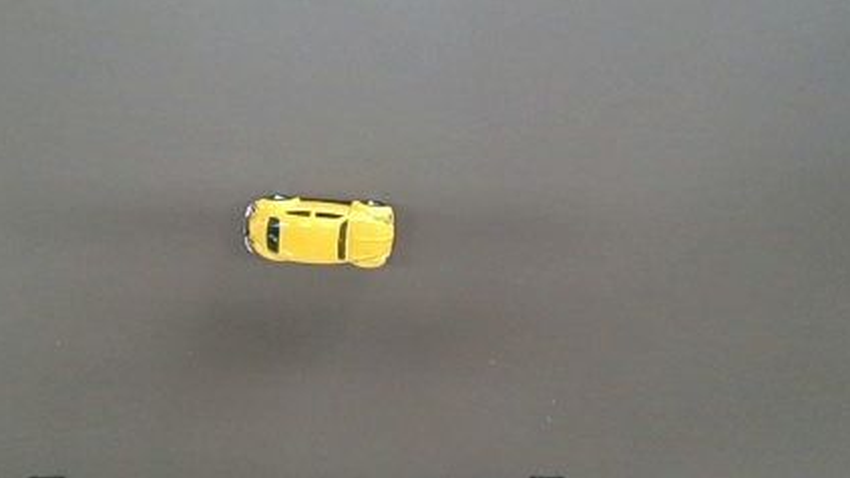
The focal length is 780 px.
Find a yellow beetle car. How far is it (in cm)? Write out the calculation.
Pixel: (288, 229)
Edge pixels: (243, 228), (394, 235)
Apparent size = √((394 − 243)² + (235 − 228)²) = 151 px
True size ≈ 11.0 cm
Distance from the camera = focal length × true size ÷ apparent size = 780 × 11.0 ÷ 151 = 56.8 cm
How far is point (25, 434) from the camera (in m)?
0.625
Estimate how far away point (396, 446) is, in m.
0.631
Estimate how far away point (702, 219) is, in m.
0.590
